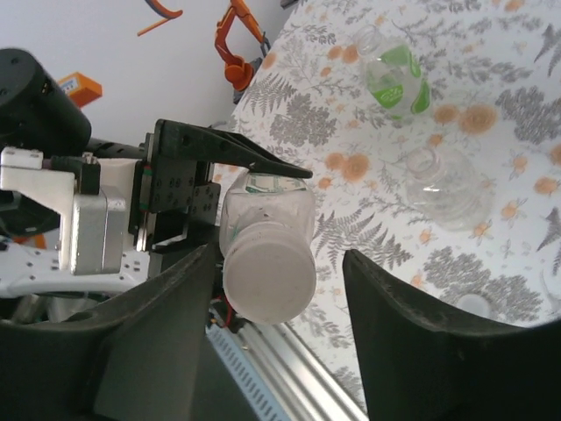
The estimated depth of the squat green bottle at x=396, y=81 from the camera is 16.1 inches.
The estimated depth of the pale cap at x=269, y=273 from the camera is 5.6 inches.
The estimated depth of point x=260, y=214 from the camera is 7.5 inches.
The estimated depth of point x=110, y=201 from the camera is 6.8 inches.
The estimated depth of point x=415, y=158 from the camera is 12.0 inches.
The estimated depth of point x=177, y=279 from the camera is 4.0 inches.
